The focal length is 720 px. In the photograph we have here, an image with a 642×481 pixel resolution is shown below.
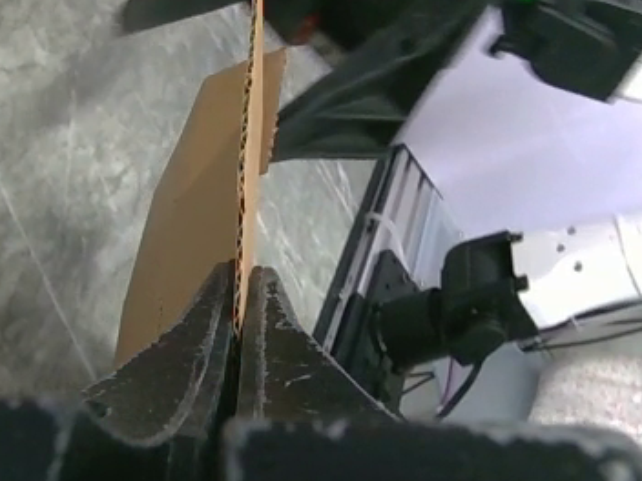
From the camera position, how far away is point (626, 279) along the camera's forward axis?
0.53m

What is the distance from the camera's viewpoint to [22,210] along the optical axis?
0.40 metres

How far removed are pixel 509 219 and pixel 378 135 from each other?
2.020 feet

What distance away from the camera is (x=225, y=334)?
0.10 m

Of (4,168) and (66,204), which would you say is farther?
(66,204)

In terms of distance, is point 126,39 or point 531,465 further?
point 126,39

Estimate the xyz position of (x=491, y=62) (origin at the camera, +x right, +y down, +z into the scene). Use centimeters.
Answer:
(18.6, -19.5, 78.2)

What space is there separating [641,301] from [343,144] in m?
0.33

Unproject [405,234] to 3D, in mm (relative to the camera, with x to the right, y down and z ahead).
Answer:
(92, -8, 791)

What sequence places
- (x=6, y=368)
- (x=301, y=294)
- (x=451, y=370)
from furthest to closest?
(x=451, y=370) → (x=301, y=294) → (x=6, y=368)

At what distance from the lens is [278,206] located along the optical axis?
60.9 cm

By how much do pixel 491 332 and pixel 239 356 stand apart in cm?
49.3

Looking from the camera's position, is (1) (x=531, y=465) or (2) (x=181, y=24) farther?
(2) (x=181, y=24)

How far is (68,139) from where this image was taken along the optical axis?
17.32 inches

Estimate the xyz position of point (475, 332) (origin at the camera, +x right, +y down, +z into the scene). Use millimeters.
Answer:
(121, 72, 577)

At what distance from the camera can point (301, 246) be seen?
24.37 inches

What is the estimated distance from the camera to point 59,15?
0.47 m

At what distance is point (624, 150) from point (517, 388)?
1.021 feet

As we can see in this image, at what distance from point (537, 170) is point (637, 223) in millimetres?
323

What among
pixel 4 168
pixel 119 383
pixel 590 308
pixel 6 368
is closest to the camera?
pixel 119 383

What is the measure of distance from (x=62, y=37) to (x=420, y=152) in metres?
0.51

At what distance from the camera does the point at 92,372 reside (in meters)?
0.40

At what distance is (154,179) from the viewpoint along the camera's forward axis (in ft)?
1.62
